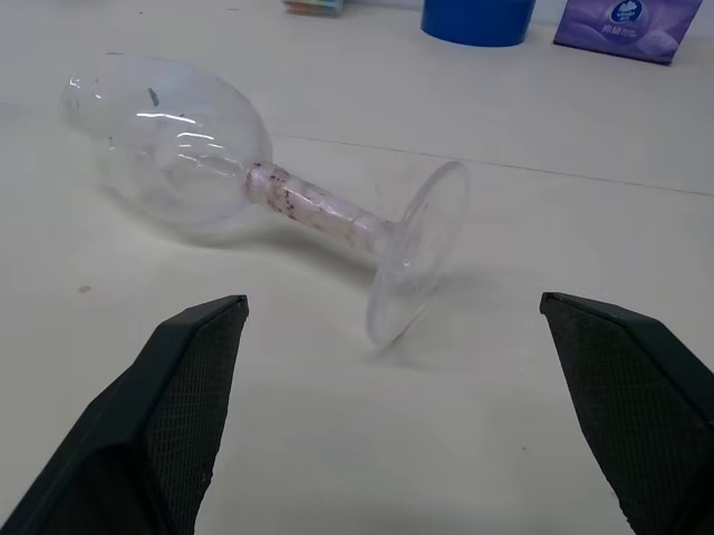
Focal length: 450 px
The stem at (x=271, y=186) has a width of 1.6 cm.
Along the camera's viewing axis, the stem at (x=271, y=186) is 18.0 cm out.
